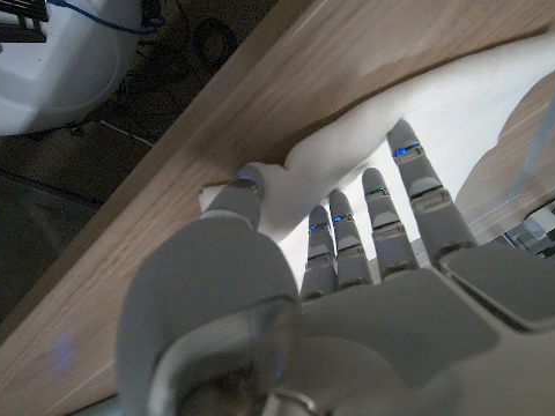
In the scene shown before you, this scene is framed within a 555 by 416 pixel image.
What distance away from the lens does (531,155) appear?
0.986ft

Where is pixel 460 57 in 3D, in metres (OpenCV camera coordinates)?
(0.108, -0.081, 0.151)

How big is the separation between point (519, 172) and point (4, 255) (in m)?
1.391

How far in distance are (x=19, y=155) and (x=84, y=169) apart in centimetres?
18.9

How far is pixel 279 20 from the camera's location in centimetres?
11.2

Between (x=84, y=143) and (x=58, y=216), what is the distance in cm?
30.5

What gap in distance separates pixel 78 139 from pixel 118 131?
142 millimetres

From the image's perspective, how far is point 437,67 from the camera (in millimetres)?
150

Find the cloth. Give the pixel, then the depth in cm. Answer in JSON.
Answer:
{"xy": [457, 98], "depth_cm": 15.4}

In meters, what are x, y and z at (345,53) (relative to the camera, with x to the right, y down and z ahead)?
(0.032, -0.067, 0.125)

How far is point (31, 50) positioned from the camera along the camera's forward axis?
0.535 meters

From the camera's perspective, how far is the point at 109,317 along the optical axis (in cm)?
22.6

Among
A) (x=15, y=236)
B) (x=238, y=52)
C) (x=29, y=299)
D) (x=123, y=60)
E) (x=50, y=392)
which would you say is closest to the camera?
(x=238, y=52)

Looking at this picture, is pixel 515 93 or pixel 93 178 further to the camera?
pixel 93 178

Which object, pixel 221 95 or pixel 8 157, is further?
pixel 8 157

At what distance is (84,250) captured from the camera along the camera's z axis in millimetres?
163

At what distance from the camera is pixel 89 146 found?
40.15 inches

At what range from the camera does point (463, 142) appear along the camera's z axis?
0.654 feet
